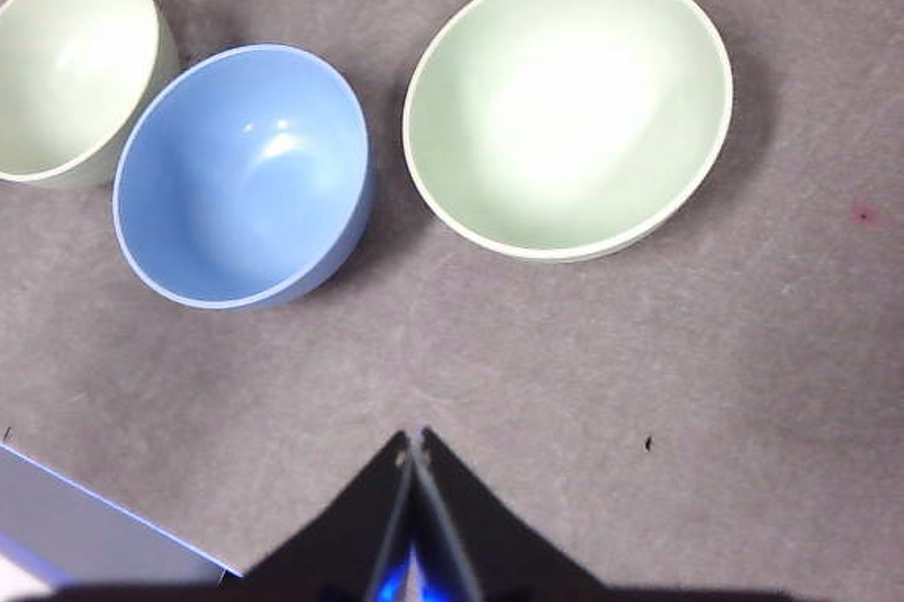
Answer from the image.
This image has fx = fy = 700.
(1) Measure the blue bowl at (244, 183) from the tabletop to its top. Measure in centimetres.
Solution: about 5.4 cm
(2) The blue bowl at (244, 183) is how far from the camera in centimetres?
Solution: about 39.9 cm
